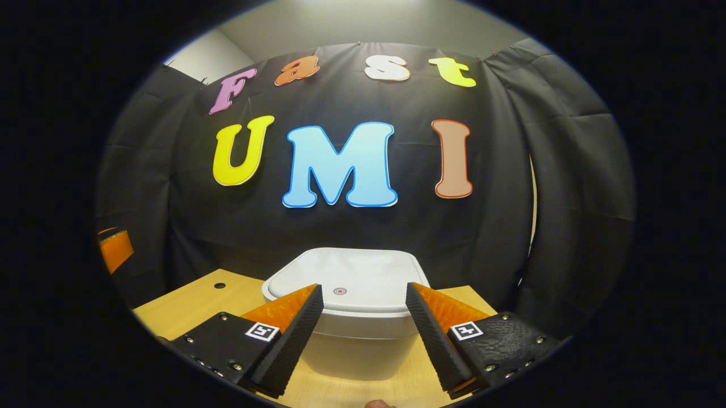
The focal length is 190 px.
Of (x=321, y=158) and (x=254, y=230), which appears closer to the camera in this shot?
(x=321, y=158)

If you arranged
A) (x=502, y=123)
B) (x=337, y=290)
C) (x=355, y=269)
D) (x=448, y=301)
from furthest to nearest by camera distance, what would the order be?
(x=502, y=123), (x=355, y=269), (x=337, y=290), (x=448, y=301)

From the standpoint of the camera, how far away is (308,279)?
0.21 metres

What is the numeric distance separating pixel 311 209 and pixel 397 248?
11.79 inches

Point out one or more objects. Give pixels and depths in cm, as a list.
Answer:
- white garbage bin (346, 340): 15.3 cm

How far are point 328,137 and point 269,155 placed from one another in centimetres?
21.7

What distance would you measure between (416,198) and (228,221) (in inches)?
27.43

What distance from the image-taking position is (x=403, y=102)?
1.660ft

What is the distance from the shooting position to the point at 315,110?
1.697 ft

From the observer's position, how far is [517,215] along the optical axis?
0.49 meters

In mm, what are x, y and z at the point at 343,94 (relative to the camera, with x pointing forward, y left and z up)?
(514, 75, 458)

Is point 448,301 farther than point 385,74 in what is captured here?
No

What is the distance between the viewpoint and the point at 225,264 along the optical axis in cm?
60.6

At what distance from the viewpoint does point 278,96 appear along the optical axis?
52.4 centimetres

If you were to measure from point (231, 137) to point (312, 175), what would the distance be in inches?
17.20

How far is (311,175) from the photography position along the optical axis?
20.17 inches

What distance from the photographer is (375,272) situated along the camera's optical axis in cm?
23.7

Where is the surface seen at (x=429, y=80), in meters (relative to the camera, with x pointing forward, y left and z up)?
(0.502, -0.249, 0.576)
